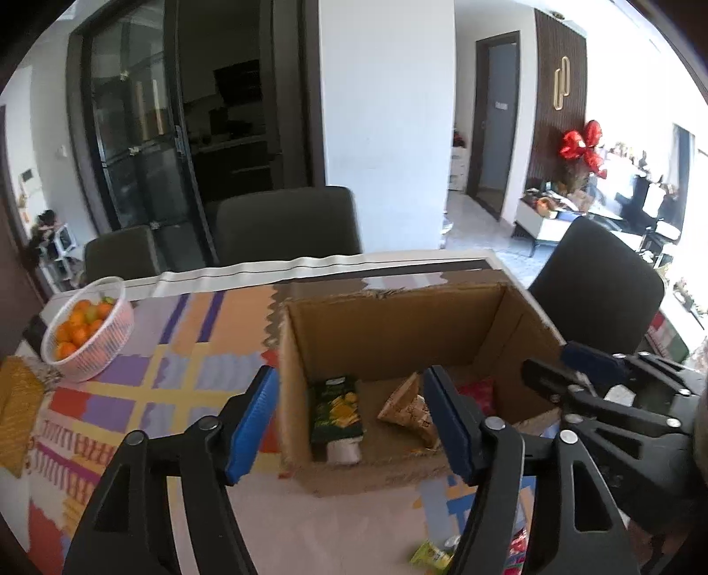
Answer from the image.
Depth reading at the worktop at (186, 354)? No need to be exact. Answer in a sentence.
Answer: From the viewpoint of this photo, the worktop at (186, 354) is 38 cm away.
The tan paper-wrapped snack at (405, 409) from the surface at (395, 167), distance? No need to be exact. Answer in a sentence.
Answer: Measured in 3D, the distance from the tan paper-wrapped snack at (405, 409) to the surface at (395, 167) is 116 cm.
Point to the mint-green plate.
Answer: There isn't a mint-green plate in this view.
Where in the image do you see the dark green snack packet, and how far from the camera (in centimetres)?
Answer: (334, 409), 27 cm
